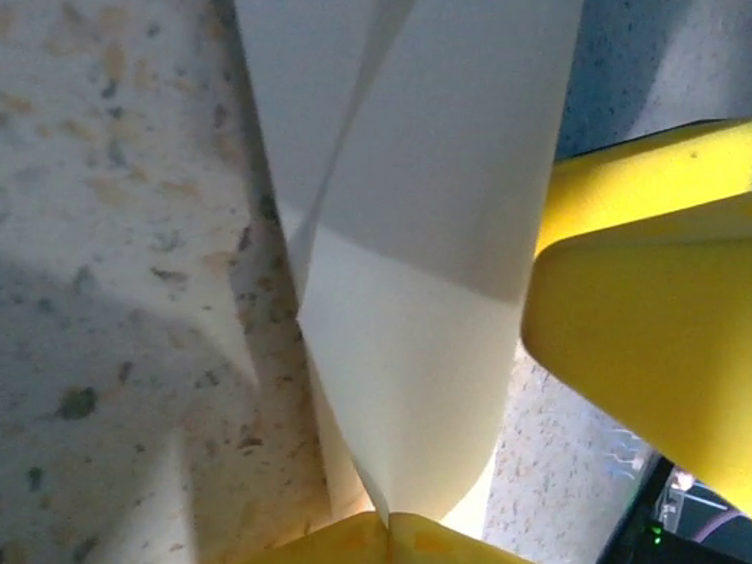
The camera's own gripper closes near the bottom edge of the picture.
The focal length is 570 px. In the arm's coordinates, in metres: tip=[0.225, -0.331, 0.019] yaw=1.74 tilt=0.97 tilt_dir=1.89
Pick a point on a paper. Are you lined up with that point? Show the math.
Paper: at (410, 105)
Where the gripper would land if lowered vertically: (347, 524)
Offset right in the picture ≈ 0.011 m
Offset up in the picture ≈ 0.067 m
Picture right, in the arm's axes = (cos(yaw), sin(yaw)) = (cos(1.74), sin(1.74)) = (-0.168, 0.986)
Picture up, in the arm's axes = (-sin(yaw), cos(yaw)) = (-0.986, -0.168)
Move = offset right × picture right + offset up × picture up = 0.011 × (-0.168, 0.986) + 0.067 × (-0.986, -0.168) = (-0.068, 0.000) m
Goal = tip + move = (0.225, -0.331) + (-0.068, 0.000) = (0.157, -0.331) m
Distance to move = √((-0.068)² + 0.000²) = 0.068 m
Lined up (within 0.02 m)? 0.068 ≥ 0.02, so no
